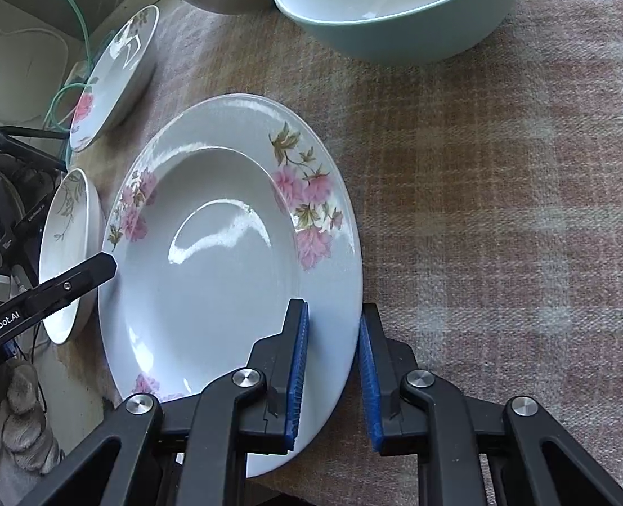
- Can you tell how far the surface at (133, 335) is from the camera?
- Around 205 mm
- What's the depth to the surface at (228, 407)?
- Around 72 mm
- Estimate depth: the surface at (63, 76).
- Around 516 mm
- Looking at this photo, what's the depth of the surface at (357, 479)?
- Around 136 mm
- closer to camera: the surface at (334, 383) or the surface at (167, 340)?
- The surface at (334, 383)
